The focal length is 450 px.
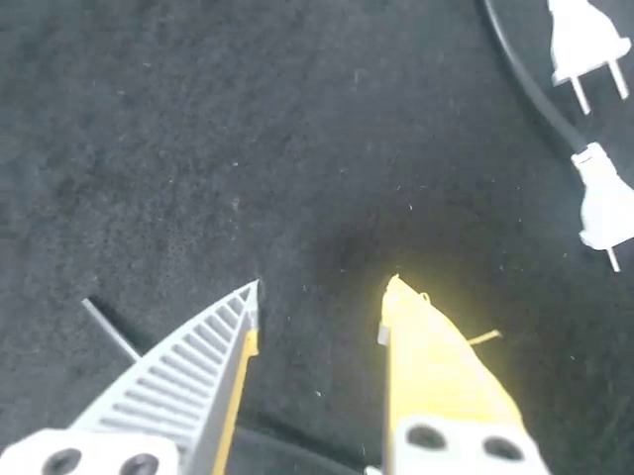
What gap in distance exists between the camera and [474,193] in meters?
0.168

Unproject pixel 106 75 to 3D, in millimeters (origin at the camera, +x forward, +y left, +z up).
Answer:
(149, 65, 51)

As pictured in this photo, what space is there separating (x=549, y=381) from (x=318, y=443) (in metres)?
0.097

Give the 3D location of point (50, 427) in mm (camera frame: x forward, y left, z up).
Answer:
(165, 93, -72)

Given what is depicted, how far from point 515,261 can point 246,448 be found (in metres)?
0.126

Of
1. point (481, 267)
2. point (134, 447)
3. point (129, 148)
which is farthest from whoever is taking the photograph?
point (481, 267)

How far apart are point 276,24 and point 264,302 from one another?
0.097m

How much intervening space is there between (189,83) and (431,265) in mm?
109

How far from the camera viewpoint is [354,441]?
7.02 inches

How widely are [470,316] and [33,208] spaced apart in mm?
163

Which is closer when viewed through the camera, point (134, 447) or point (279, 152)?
point (134, 447)

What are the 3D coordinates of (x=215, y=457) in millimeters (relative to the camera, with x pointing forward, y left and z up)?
(84, 17, -42)

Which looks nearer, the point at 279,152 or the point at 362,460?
the point at 279,152

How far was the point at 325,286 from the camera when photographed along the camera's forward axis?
16.8 centimetres

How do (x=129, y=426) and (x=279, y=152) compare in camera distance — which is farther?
(x=279, y=152)

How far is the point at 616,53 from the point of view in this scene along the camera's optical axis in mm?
154

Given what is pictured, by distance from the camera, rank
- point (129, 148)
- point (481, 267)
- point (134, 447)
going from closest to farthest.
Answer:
point (134, 447)
point (129, 148)
point (481, 267)

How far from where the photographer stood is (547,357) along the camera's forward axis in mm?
182

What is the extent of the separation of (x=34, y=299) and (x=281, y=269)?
0.087 metres

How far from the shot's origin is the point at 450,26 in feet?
0.520

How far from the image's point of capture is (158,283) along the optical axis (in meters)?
0.161

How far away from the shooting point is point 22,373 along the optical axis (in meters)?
0.161

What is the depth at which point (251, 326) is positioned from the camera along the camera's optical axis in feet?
0.363
